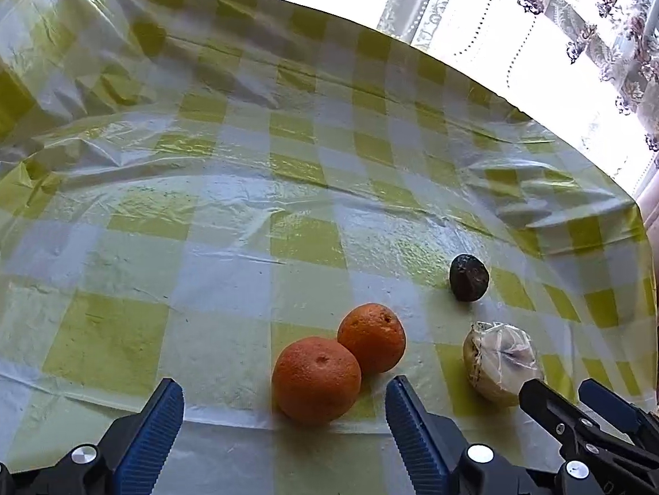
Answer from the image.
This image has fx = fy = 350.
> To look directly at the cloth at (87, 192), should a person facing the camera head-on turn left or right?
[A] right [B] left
A
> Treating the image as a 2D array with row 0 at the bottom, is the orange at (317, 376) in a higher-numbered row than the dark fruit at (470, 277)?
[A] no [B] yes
A
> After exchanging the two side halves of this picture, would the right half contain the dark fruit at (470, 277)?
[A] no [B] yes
A
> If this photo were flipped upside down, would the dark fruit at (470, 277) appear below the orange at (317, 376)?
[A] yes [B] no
A
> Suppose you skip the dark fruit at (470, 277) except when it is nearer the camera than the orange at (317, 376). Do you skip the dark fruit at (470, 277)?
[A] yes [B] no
A
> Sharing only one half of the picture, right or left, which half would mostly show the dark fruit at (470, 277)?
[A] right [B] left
A
